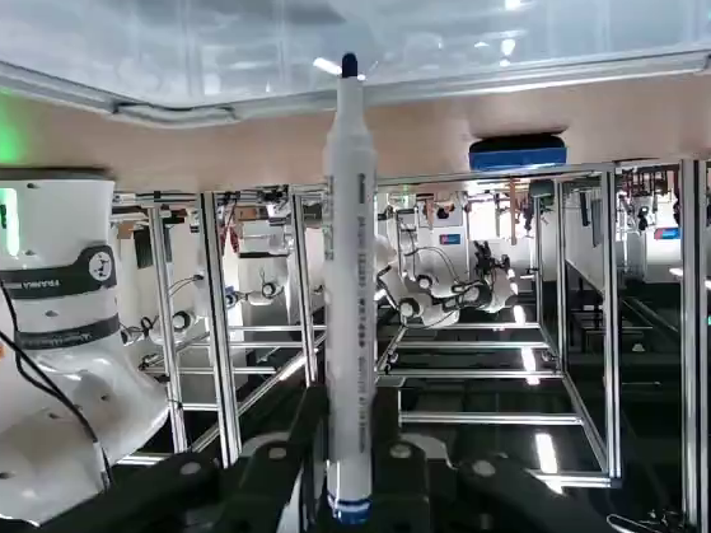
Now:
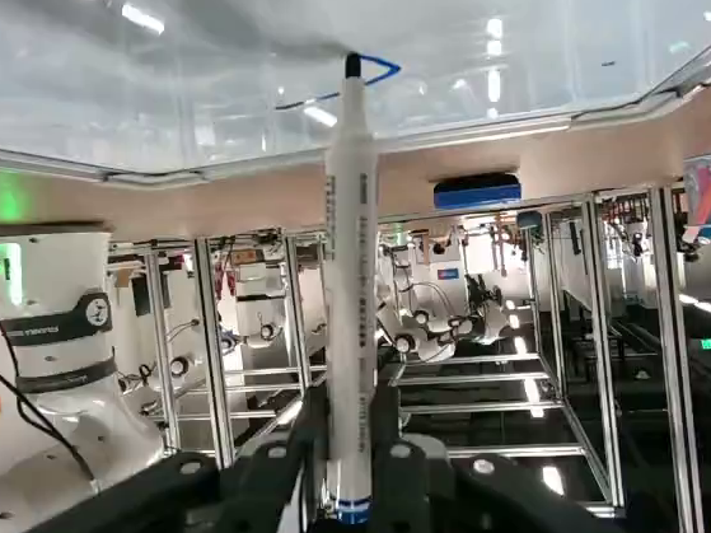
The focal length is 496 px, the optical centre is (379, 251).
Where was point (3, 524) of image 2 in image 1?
[3, 484]
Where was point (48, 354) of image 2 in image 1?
[49, 309]
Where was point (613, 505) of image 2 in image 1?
[610, 476]
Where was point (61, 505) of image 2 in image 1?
[64, 466]
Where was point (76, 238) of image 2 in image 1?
[78, 186]
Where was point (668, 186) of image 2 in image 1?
[704, 158]
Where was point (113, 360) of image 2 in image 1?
[117, 317]
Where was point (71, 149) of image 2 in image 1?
[74, 63]
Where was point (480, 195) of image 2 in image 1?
[520, 157]
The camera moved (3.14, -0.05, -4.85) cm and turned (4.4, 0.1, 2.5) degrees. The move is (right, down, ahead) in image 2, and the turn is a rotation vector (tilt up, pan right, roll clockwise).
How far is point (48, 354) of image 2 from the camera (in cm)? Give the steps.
Same point in image 1: (49, 309)
Lens distortion: small
Without the rotation = (49, 309) rotated by (-4.4, -0.1, -2.5) degrees = (47, 363)
Disparity in y = 363 − 354 = 9 px, too small to triangulate
Depth by eye ≈ 63.0 cm
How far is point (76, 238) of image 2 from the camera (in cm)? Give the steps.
Same point in image 1: (78, 186)
Lens distortion: small
Without the rotation = (78, 186) rotated by (-4.4, -0.1, -2.5) degrees = (77, 237)
Disparity in x = 77 − 76 = 1 px, too small to triangulate
Depth by eye ≈ 65.0 cm
